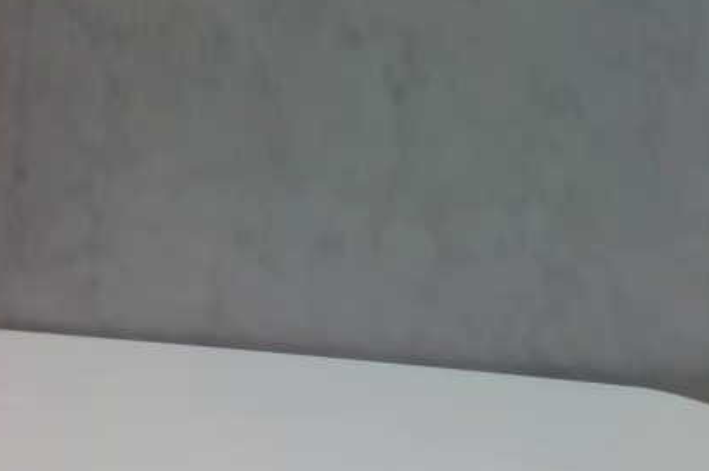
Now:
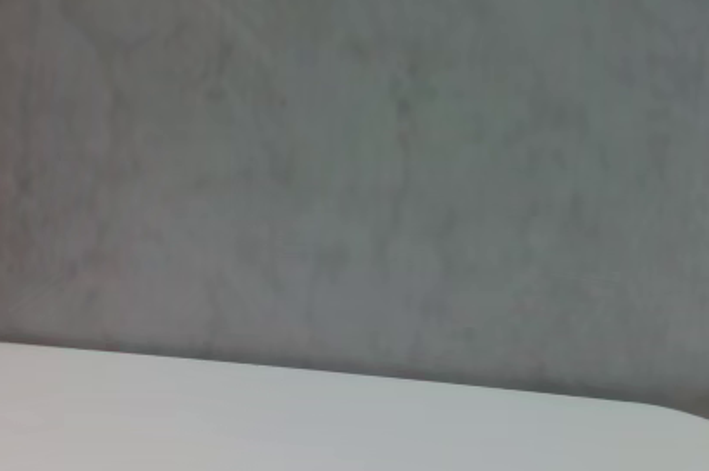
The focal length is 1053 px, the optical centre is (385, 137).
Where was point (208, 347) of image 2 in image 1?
[205, 334]
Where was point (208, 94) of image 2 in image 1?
[203, 82]
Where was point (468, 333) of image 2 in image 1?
[463, 319]
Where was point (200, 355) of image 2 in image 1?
[196, 342]
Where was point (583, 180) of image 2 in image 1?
[577, 168]
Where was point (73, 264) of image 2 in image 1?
[69, 252]
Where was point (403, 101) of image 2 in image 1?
[397, 89]
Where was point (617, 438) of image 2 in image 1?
[611, 423]
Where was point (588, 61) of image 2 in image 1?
[582, 49]
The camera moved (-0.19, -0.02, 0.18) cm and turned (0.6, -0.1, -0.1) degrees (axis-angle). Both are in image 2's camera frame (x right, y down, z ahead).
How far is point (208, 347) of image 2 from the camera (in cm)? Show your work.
In image 1: (205, 334)
Lens distortion: small
Corrected for the turn = (205, 334) rotated by (-0.6, 0.1, 0.1) degrees = (206, 345)
Disparity in x = 206 - 208 = -2 px, too small to triangulate
Depth ~ 55.6 cm
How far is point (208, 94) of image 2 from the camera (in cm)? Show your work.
In image 1: (203, 82)
Lens distortion: small
Corrected for the turn = (203, 82) rotated by (-0.6, 0.1, 0.1) degrees = (205, 93)
Disparity in x = 205 - 208 = -3 px, too small to triangulate
Depth ~ 54.0 cm
